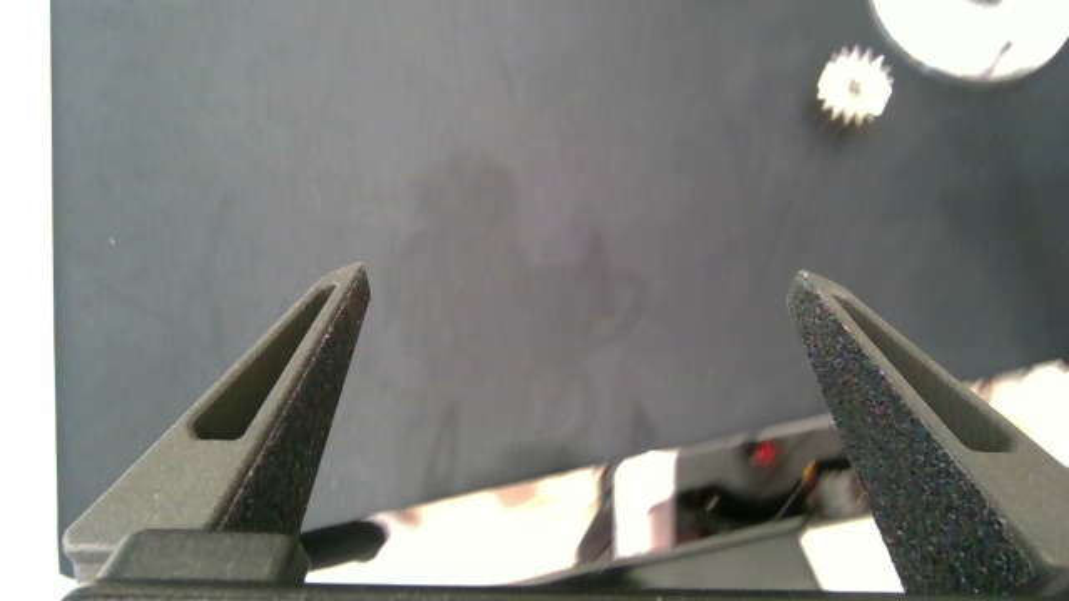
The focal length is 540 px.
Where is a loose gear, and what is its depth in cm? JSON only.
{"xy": [856, 84], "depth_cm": 33.5}
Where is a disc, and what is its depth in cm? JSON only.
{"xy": [936, 40], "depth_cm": 36.4}
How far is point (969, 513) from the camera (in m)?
0.072
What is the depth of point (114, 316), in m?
0.316
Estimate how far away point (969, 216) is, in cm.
34.4
